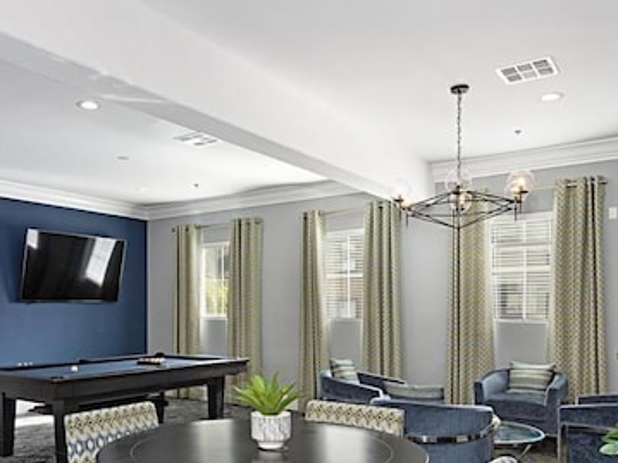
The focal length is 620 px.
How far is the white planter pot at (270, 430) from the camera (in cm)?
267.2
